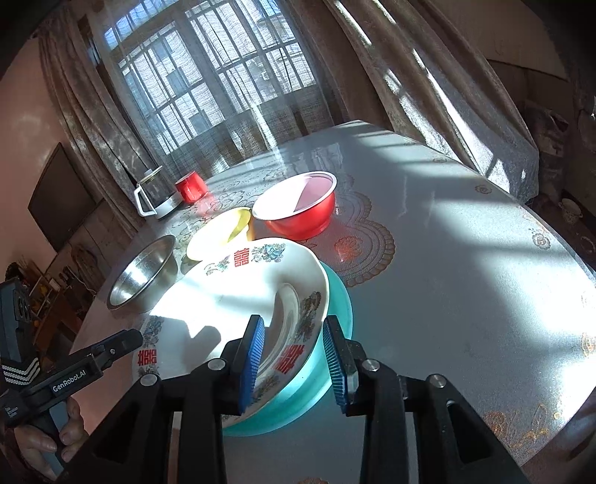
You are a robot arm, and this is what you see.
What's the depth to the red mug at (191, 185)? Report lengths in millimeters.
about 634 mm
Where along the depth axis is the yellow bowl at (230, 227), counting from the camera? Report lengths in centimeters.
about 37.0 cm
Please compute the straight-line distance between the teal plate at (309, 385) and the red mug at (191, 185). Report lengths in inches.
about 26.3 in
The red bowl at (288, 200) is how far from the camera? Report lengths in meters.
about 0.336 m
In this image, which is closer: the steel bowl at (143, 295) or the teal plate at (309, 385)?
the teal plate
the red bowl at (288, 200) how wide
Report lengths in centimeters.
about 9.0 cm
